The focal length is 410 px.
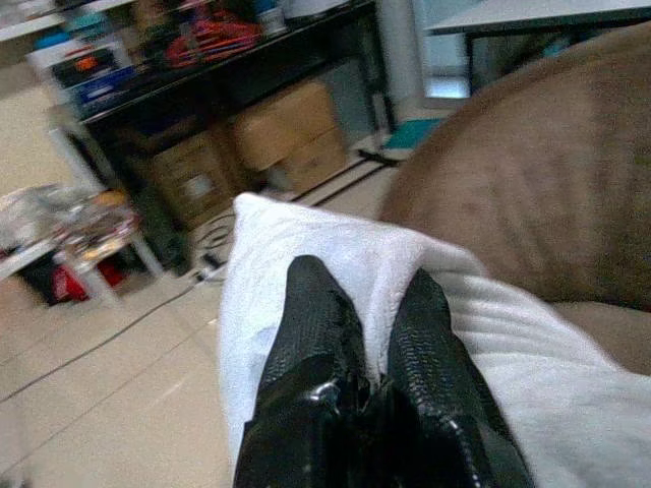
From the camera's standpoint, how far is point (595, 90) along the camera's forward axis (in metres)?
0.540

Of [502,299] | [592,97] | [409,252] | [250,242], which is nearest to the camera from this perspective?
[409,252]

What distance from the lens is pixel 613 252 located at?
0.578 m

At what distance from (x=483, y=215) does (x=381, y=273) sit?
544 millimetres

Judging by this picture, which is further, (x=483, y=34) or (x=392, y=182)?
(x=483, y=34)

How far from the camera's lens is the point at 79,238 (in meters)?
1.439

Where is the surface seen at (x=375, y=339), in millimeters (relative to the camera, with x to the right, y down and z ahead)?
(8, 16, 68)

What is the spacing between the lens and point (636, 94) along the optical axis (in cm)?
51.8

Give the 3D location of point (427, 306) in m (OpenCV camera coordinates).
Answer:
(0.017, 0.011, 0.072)

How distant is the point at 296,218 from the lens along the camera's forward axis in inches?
5.60

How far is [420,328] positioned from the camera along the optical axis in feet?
0.218

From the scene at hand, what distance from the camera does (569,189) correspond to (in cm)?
56.7

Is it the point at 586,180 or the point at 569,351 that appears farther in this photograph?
the point at 586,180

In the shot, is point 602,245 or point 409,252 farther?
point 602,245

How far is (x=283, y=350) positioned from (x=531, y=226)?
603 mm

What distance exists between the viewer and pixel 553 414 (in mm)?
69

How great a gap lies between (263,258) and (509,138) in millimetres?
531

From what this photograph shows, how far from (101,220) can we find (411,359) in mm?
1604

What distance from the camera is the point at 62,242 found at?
1.431 meters

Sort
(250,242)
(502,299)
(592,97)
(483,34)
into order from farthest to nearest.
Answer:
(483,34) → (592,97) → (250,242) → (502,299)

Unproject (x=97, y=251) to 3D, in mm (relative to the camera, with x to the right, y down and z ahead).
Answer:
(-813, 35, 1456)

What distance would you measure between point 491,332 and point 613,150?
0.559 metres

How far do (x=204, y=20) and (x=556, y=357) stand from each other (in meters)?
1.511
